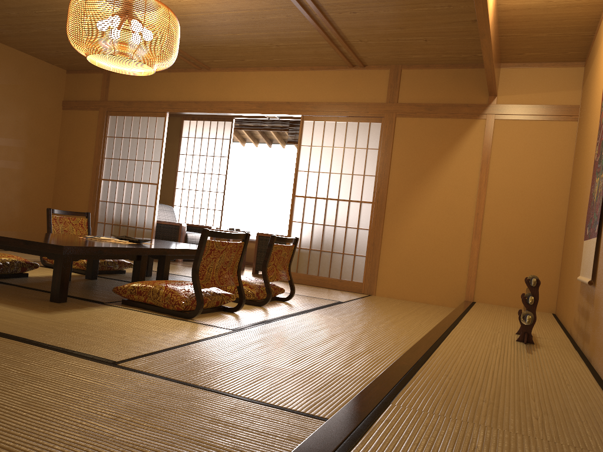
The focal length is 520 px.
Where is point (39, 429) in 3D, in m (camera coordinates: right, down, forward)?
(-0.68, 0.50, 1.36)

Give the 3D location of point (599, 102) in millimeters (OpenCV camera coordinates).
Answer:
(2025, -913, 3546)

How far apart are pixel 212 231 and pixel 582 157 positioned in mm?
3063

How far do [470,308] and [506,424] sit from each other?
3204 millimetres

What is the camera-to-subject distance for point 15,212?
693 cm

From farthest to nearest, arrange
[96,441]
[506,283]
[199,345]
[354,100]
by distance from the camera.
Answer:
[354,100]
[506,283]
[199,345]
[96,441]

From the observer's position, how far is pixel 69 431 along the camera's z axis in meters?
1.37

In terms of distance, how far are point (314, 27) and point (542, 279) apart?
3231 millimetres

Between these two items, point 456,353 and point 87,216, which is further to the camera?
point 87,216

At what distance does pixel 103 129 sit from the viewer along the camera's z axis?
7.13 metres

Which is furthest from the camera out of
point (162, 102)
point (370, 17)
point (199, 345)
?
point (162, 102)

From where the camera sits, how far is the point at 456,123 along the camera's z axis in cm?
538

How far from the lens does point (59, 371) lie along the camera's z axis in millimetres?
1849

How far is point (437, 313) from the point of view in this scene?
4720 mm

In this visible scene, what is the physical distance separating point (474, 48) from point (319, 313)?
2962 mm

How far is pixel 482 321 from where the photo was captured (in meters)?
3.84

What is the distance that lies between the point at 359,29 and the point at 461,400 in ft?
12.9

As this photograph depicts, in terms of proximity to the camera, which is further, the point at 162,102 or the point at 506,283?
the point at 162,102

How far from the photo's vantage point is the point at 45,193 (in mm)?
7322

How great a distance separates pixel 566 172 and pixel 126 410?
4719mm

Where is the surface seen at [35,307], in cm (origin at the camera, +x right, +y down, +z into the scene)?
(-149, 40, 292)

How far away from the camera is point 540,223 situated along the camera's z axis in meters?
5.04
